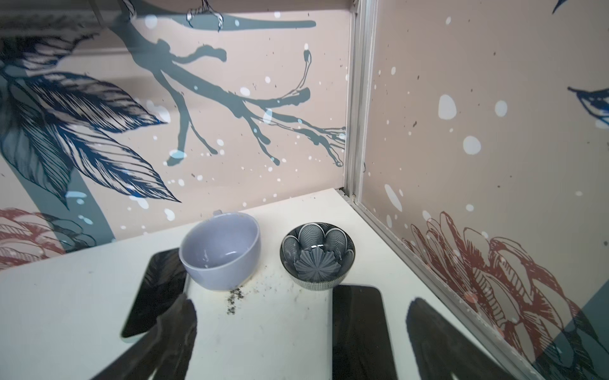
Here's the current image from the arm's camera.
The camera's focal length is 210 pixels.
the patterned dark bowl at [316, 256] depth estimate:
0.365 m
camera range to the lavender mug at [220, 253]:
0.377 m
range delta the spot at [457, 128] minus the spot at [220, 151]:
-0.173 m
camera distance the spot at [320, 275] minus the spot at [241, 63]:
-0.077 m
